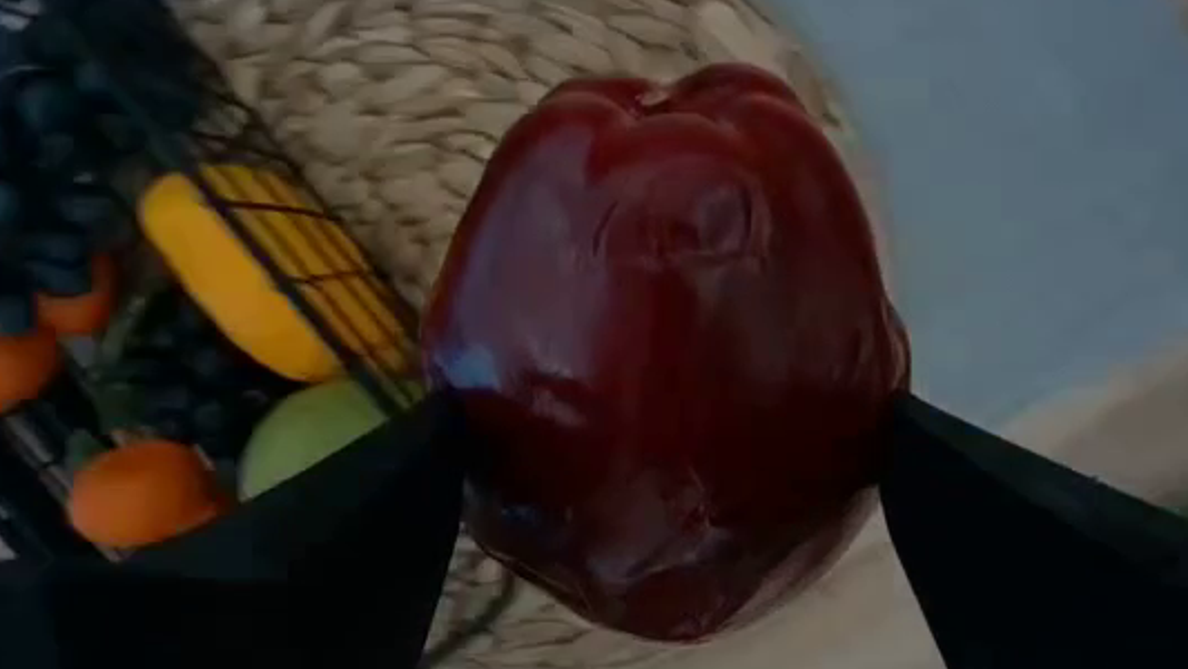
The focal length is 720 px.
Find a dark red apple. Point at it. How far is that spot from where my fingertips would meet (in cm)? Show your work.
Where the fingertips would meet: at (680, 433), depth ≈ 11.0 cm
Dark red apple: at (665, 348), depth ≈ 8.8 cm
Ahead = object depth − fingertip depth = 8.8 − 11.0 = -2.2 cm
Right of the fingertips ≈ -0.4 cm
Down from the fingertips ≈ -1.4 cm
Straight-line distance = √(ahead² + right² + down²) = √((-2.2)² + (-0.4)² + (-1.4)²) = 2.6 cm
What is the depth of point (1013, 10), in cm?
28.3
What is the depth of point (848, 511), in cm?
10.3
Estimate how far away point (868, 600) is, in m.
0.340
